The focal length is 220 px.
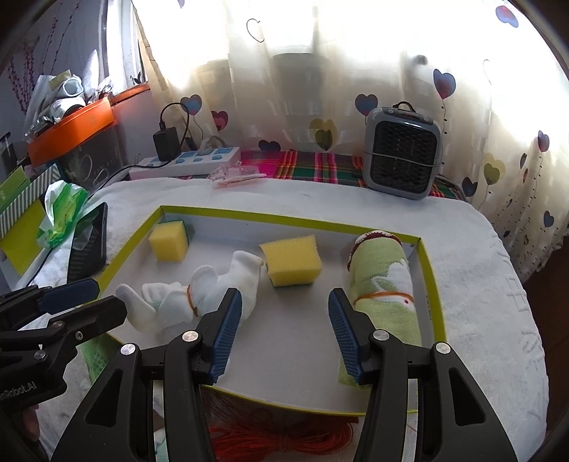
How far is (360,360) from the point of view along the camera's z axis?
6.8 cm

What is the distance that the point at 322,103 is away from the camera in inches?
14.11

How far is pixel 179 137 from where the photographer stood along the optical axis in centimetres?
41.3

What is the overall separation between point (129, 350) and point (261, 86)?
0.42m

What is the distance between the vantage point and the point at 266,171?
0.37 m

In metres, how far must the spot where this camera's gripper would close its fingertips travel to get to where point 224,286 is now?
0.04

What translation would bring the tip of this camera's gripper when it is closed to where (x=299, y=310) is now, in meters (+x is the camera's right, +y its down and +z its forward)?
(0.012, 0.019, 0.034)

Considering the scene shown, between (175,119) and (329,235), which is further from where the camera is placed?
(175,119)

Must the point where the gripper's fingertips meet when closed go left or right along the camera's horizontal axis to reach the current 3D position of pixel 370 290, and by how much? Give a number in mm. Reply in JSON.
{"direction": "right", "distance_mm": 56}

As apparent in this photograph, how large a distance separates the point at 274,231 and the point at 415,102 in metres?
0.38

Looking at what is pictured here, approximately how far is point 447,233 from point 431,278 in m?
0.13

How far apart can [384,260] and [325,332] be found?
6.7 centimetres

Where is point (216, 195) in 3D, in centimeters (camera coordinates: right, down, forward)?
(-9.2, -5.8, 28.9)

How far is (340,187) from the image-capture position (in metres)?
0.32

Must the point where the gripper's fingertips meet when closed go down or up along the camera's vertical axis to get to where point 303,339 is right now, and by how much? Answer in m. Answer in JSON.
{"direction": "down", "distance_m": 0.036}

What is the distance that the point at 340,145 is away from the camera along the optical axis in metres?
0.41

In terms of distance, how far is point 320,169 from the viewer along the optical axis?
0.38 m

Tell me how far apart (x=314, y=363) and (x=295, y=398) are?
2.9 centimetres

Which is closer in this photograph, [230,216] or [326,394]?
[326,394]

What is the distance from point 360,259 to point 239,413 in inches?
5.27

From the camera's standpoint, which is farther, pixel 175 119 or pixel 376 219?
pixel 175 119

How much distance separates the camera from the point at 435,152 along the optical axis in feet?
0.77

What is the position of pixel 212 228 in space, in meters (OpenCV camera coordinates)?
(-0.073, -0.010, 0.219)

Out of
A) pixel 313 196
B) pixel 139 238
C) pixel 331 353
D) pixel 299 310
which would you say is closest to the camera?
pixel 331 353

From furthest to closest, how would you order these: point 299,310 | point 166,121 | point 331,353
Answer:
1. point 166,121
2. point 299,310
3. point 331,353

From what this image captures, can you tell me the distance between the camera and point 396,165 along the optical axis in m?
0.27

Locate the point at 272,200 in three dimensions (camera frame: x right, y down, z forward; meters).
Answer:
(-0.013, -0.050, 0.284)
